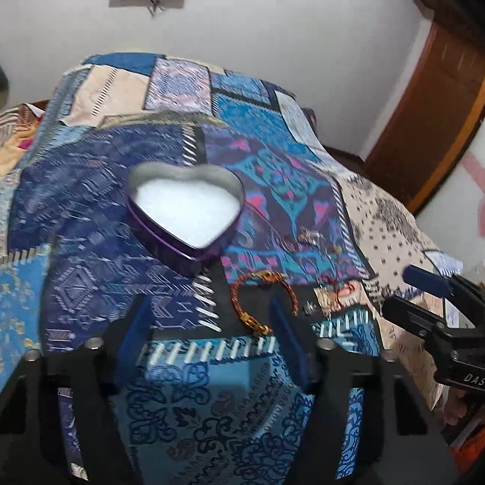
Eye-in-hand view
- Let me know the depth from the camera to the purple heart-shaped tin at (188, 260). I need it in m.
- 0.155 m
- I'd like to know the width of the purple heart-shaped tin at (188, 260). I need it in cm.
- 8.5 cm
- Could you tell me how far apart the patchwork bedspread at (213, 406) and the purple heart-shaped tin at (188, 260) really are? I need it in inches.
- 3.8 in
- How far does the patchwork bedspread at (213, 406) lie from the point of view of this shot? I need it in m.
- 0.109 m
